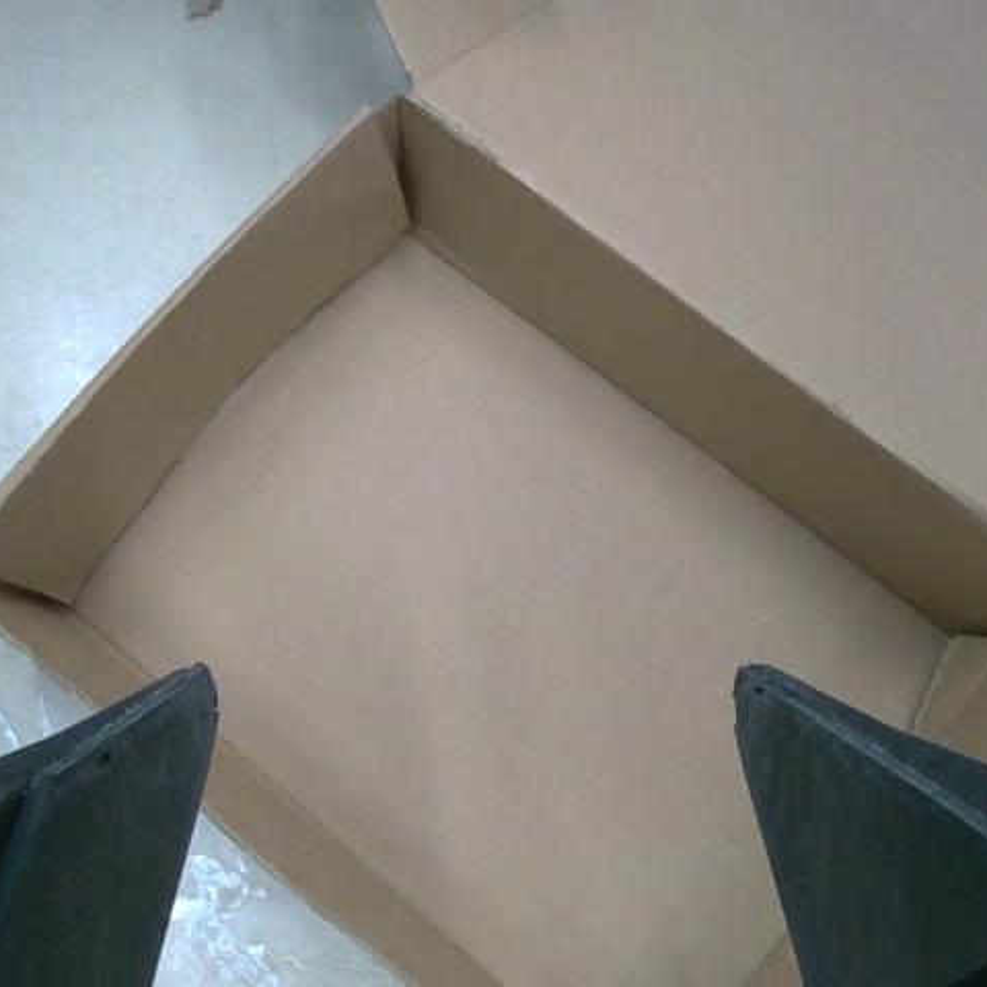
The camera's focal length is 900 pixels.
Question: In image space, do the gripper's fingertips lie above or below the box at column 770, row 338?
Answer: below

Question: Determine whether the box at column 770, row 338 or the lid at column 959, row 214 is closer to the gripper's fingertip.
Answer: the box

